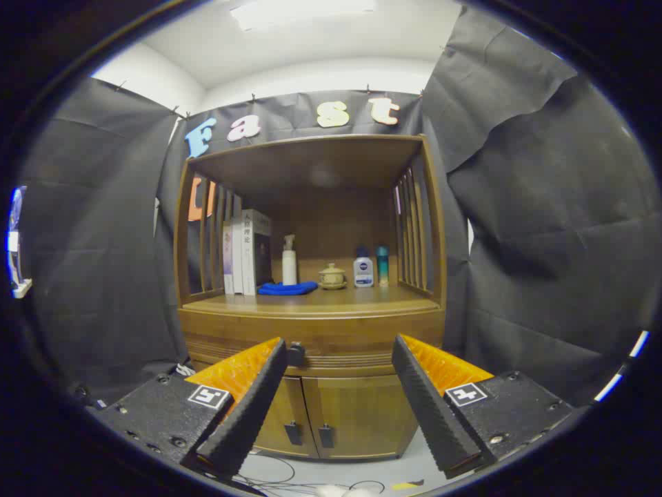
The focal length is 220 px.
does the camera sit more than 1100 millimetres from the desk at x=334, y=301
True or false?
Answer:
False.
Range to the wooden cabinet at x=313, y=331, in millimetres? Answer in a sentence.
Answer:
The wooden cabinet at x=313, y=331 is at a depth of 365 millimetres.
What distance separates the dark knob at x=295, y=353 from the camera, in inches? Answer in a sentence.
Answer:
The dark knob at x=295, y=353 has a depth from the camera of 12.9 inches.
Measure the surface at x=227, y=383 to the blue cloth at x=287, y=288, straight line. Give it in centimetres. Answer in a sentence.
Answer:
distance from the surface at x=227, y=383 to the blue cloth at x=287, y=288 is roughly 51.5 centimetres
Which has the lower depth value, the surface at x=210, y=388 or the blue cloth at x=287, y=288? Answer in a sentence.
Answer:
Of the surface at x=210, y=388 and the blue cloth at x=287, y=288, nearest the camera position is the surface at x=210, y=388.
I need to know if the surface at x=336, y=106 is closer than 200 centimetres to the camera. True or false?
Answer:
True.
